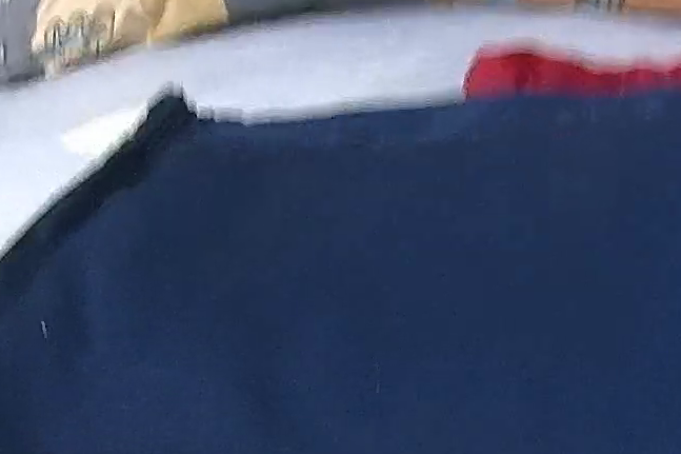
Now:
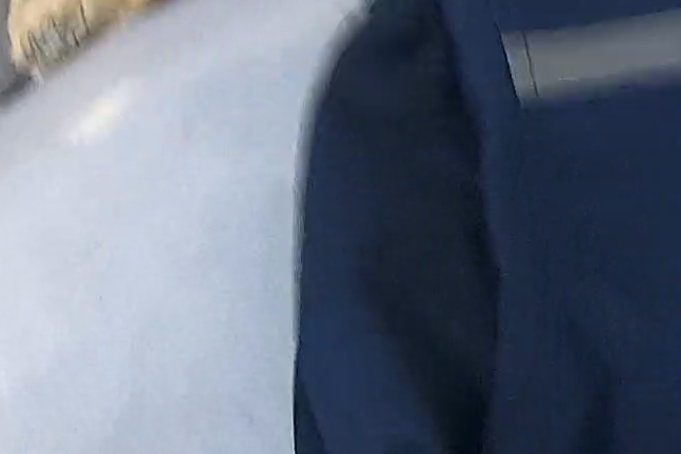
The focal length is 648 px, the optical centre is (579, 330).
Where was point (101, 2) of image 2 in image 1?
[133, 18]
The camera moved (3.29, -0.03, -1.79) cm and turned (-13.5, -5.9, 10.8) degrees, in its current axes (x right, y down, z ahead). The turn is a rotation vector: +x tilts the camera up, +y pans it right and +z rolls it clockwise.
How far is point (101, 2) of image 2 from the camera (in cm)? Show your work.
In image 1: (133, 18)
Lens distortion: too large to triangulate
Depth by eye ≈ 50.1 cm
